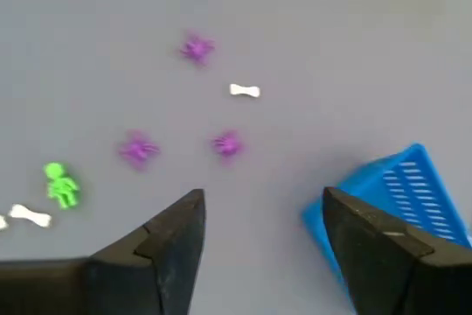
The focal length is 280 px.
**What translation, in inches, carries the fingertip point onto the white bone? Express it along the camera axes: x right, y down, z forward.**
(-0.1, -3.0, 5.4)

